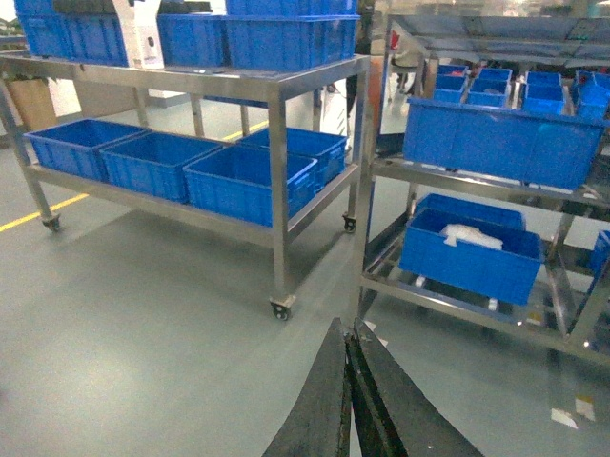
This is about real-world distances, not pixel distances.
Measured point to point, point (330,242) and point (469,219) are 0.738 m apart.
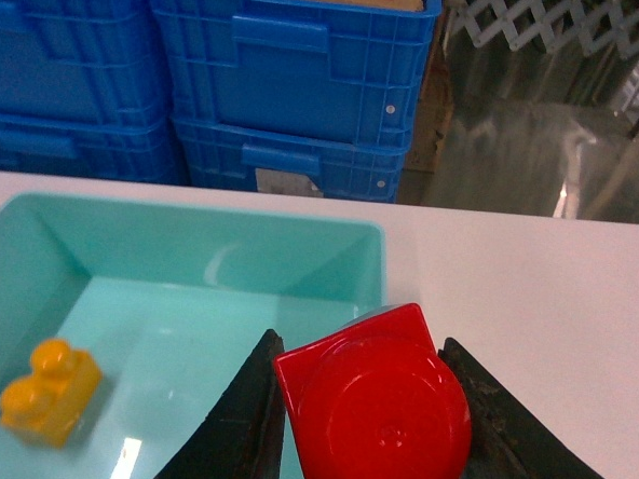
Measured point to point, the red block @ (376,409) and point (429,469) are 0.012 m apart.
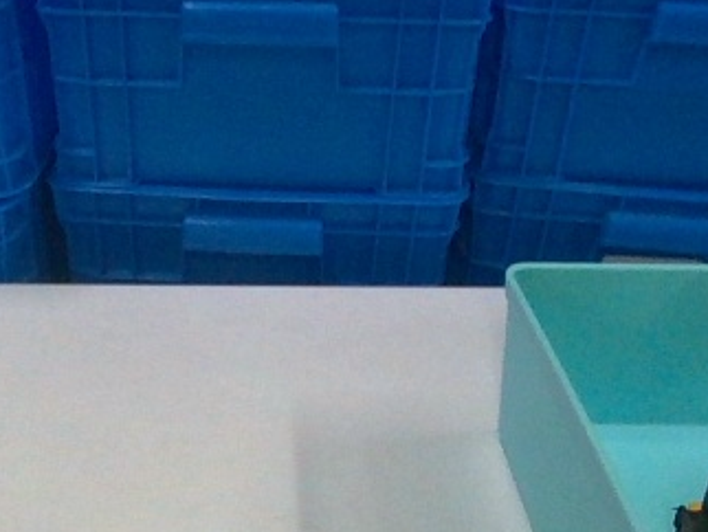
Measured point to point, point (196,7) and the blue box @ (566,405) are 0.353 m apart.
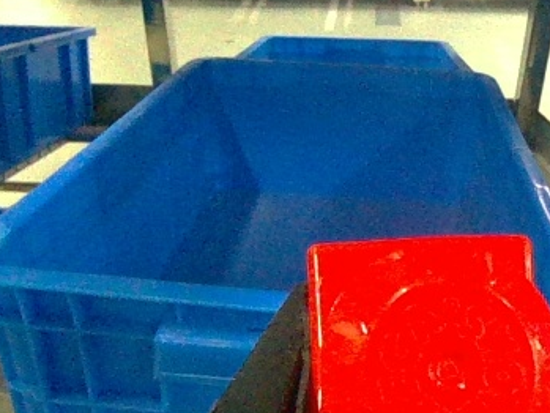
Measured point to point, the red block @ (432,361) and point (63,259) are 0.376 m apart.
